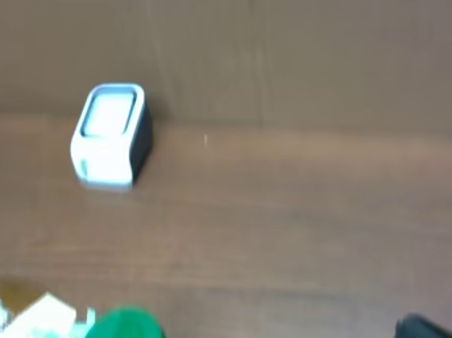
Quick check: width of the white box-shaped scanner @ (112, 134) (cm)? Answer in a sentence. That'd be about 10.7 centimetres.
